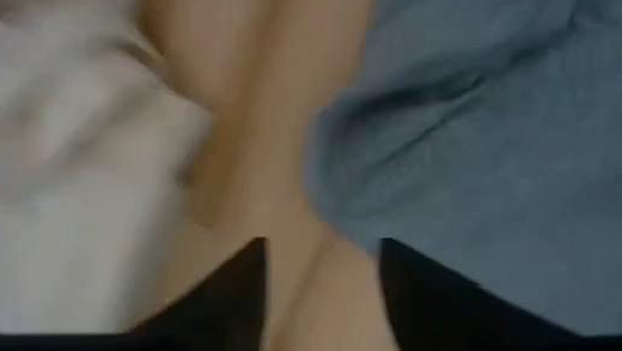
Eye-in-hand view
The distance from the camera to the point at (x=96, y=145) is 20.1 cm.
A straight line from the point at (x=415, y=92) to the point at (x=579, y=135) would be 8.1 cm long.
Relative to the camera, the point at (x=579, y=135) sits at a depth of 19.5 cm.
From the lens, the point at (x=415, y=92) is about 20.4 cm away.
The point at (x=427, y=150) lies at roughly 20.8 cm from the camera.
